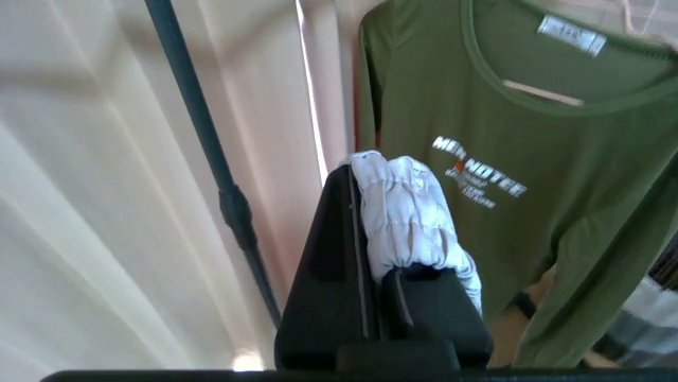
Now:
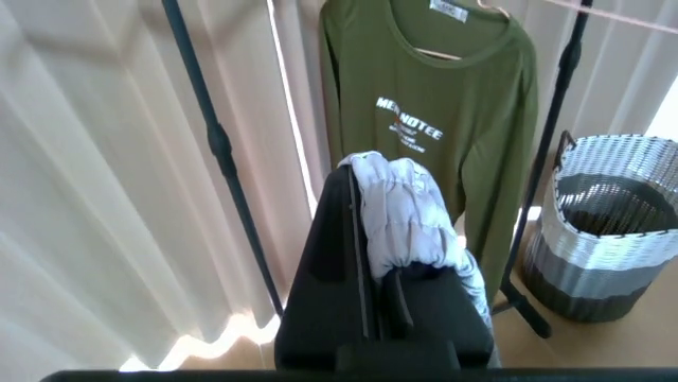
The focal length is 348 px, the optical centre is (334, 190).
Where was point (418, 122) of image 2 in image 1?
[492, 173]
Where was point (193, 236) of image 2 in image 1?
[194, 284]
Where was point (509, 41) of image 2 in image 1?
[674, 91]
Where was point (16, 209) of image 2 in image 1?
out of view
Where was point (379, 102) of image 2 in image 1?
[437, 142]
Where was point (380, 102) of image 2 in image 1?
[439, 142]
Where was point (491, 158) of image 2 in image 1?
[607, 236]
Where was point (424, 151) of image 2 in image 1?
[493, 206]
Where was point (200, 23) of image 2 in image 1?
[204, 37]
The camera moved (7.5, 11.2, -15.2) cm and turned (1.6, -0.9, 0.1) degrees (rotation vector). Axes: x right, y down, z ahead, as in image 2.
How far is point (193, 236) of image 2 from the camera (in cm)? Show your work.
Match in image 1: (194, 284)
Lens distortion: small
With the camera's turn undone = (194, 284) rotated by (-1.6, 0.9, -0.1) degrees = (199, 294)
Shift in y = 294 − 236 = 58 px
Pixels from centre = 294 − 190 = 104 px
Depth = (focal length × move down − pixels from centre × move ahead) / shift = (348 × 11.2 − 104 × (-15.2)) / 58 = (3897.6 − (-1580.8)) / 58 = 5478.4 / 58 = 94.5 cm
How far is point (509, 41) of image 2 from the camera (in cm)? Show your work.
Match in image 1: (674, 91)
Lens distortion: too large to triangulate
Estimated depth ≈ 44.8 cm
